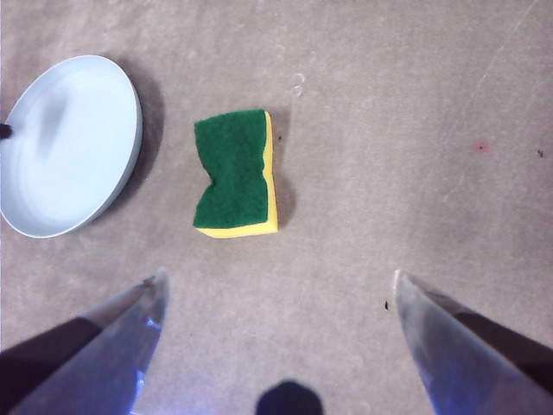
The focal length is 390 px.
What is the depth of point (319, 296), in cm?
30.2
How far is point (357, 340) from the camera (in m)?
0.285
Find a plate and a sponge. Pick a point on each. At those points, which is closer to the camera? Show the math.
Plate: at (70, 153), depth ≈ 42.8 cm
Sponge: at (237, 207), depth ≈ 30.5 cm
Compare the depths: 30.5 < 42.8
Closer to the camera: sponge
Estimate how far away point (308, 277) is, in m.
0.308
